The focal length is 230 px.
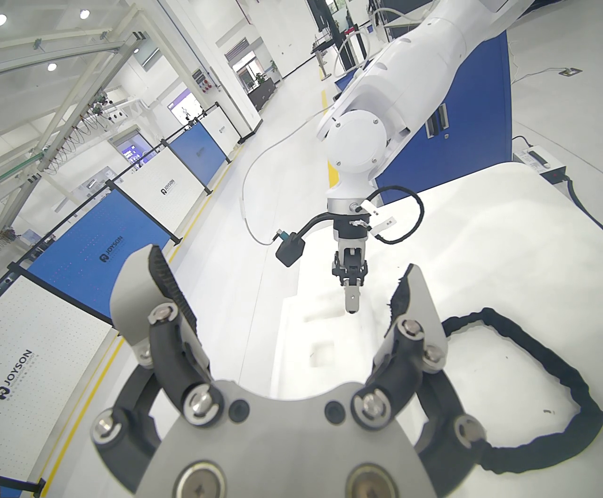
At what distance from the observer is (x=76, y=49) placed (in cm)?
361.4

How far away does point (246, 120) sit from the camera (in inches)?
214.71

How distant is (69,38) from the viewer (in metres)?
3.575

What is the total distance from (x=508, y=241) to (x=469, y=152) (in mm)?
900

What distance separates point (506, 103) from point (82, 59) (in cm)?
703.6

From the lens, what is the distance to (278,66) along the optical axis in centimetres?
591.2

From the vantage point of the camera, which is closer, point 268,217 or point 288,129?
point 268,217

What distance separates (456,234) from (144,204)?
12.041 ft

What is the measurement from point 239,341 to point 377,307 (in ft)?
3.844

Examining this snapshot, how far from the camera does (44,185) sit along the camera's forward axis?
4.550 meters

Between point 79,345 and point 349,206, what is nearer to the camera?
point 349,206

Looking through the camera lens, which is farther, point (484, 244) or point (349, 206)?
point (484, 244)

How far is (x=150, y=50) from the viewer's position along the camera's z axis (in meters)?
4.701

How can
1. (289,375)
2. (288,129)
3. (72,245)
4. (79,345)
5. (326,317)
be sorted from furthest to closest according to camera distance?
(288,129), (72,245), (79,345), (326,317), (289,375)

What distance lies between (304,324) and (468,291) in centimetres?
31.3

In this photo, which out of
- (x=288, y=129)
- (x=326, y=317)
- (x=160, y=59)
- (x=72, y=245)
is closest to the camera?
(x=326, y=317)

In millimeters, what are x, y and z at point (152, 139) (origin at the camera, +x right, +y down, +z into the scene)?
(-3450, -2889, 5577)

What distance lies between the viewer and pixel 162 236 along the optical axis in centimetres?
328.1

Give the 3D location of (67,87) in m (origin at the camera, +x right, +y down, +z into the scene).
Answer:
(-4.916, -3.691, 4.493)

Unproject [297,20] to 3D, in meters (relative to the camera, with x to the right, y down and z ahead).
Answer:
(0.230, -5.595, 5.087)

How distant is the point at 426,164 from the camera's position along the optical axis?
1.087 metres

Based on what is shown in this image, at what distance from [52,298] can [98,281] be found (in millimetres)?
444

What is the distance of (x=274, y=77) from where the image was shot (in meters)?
6.168
